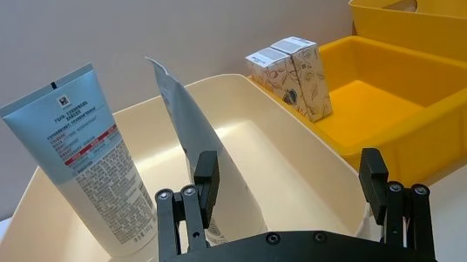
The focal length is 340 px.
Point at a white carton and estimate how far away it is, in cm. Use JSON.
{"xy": [302, 51], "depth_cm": 40.0}
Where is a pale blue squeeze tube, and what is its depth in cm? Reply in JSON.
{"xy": [64, 124], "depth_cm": 24.7}
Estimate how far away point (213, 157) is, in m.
0.174
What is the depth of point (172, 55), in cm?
45.0
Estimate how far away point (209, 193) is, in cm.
16.0
